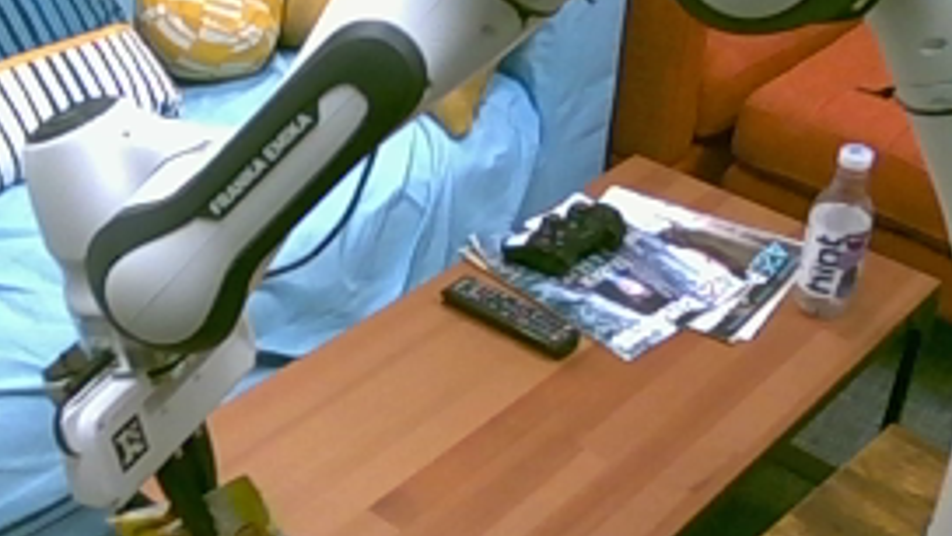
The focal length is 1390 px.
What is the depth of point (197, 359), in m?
1.039
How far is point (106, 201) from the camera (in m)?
0.914
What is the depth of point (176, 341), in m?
0.847
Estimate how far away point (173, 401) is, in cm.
101.1
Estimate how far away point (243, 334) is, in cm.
108.2
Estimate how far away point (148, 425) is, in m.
0.988
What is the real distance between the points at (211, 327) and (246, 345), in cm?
24.7
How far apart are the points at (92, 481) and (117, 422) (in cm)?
4.4
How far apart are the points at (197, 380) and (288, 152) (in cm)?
29.5
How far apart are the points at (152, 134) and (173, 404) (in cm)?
20.8
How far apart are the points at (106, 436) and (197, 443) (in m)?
0.114
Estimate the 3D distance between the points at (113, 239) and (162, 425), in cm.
20.9
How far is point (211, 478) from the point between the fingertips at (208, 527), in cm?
4.4
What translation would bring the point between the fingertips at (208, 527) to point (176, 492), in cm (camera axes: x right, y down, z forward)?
-2.0, -3.1, -3.2
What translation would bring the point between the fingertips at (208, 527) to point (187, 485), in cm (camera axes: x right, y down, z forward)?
-1.0, -3.8, -4.4
